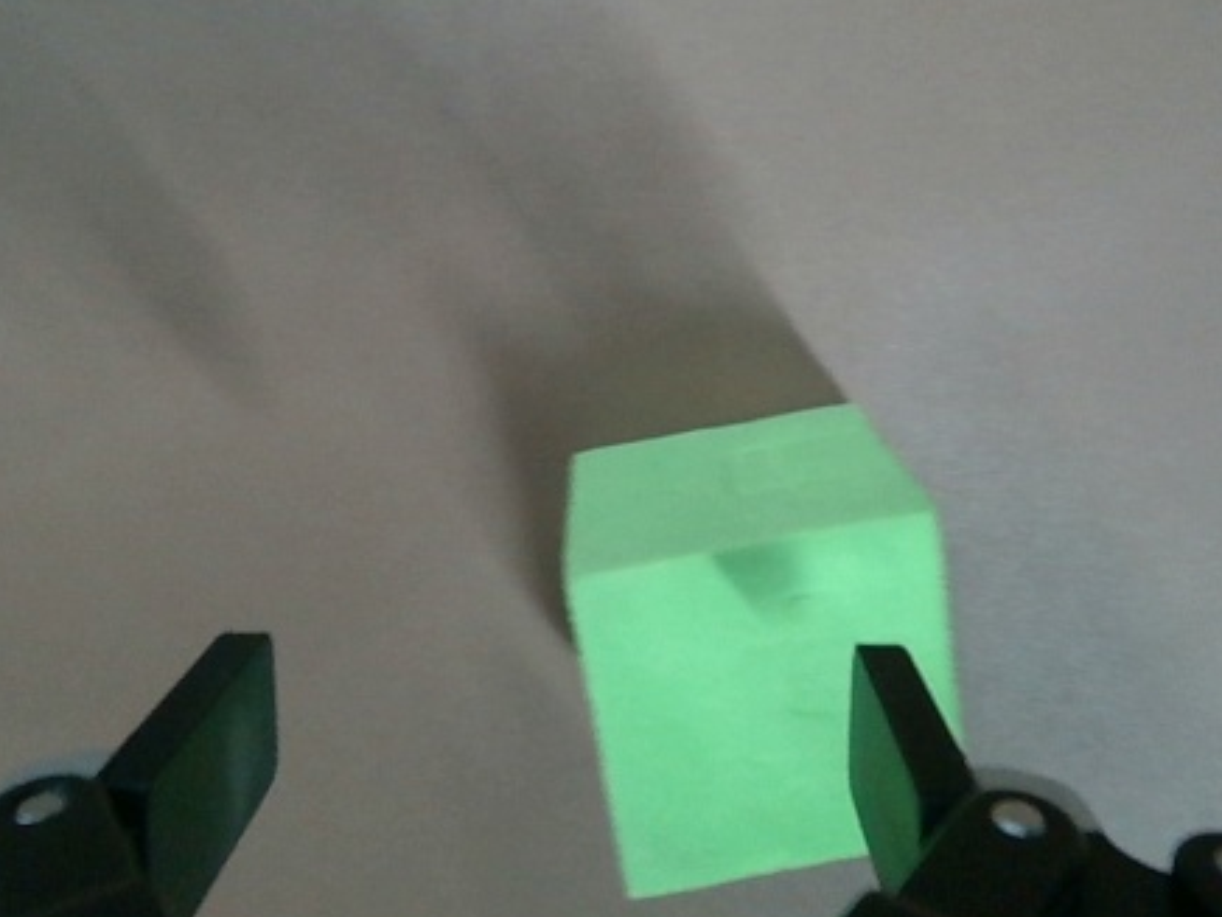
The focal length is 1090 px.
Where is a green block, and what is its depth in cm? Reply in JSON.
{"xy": [738, 553], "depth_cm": 17.2}
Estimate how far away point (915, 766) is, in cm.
11.9
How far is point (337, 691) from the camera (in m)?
0.242
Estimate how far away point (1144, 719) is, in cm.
24.5
